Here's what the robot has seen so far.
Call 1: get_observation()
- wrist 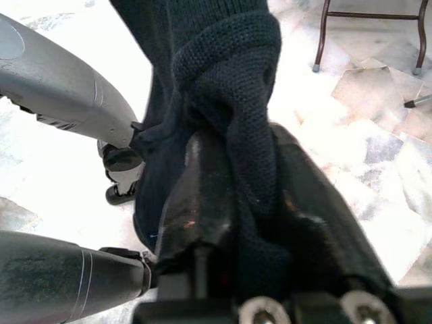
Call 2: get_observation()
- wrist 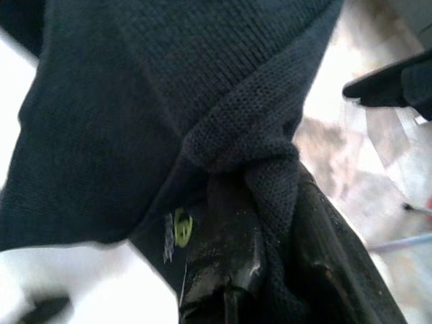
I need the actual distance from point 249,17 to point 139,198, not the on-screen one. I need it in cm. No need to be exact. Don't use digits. Nine centimetres
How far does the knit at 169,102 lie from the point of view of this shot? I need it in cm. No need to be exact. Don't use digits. Seven centimetres
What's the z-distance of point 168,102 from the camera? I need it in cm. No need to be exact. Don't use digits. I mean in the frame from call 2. Seven centimetres
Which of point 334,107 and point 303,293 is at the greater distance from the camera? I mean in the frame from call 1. Point 334,107
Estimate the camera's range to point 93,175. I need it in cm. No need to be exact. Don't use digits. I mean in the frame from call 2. Eleven centimetres
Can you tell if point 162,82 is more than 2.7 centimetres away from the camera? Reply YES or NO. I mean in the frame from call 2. YES
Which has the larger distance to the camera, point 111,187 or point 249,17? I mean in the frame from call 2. Point 111,187
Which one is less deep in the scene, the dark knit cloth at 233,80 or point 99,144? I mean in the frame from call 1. The dark knit cloth at 233,80
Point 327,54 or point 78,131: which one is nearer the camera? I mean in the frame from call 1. Point 78,131
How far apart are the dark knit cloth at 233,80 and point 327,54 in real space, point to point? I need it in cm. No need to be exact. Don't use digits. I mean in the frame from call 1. One hundred twenty-four centimetres
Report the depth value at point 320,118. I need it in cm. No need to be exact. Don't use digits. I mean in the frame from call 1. One hundred one centimetres
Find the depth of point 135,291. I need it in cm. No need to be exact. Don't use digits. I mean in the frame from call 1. Forty-two centimetres
